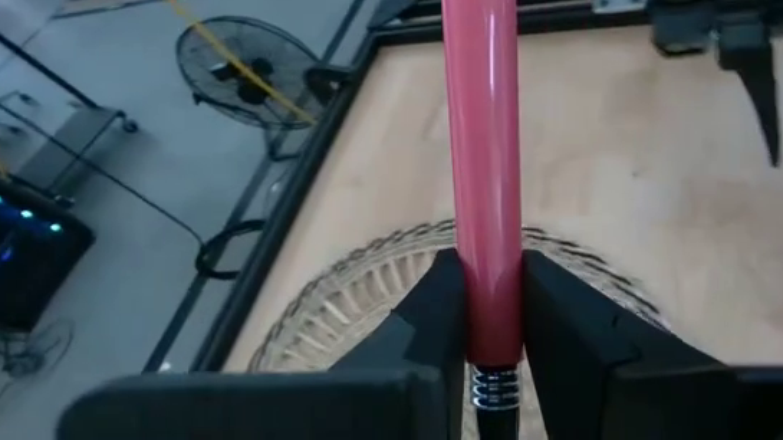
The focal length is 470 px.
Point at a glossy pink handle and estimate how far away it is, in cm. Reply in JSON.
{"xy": [483, 111], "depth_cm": 9.4}
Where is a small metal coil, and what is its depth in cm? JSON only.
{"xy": [492, 386], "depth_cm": 9.4}
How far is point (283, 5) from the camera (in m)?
2.720
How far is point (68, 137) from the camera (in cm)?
244.7
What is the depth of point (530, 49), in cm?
51.8
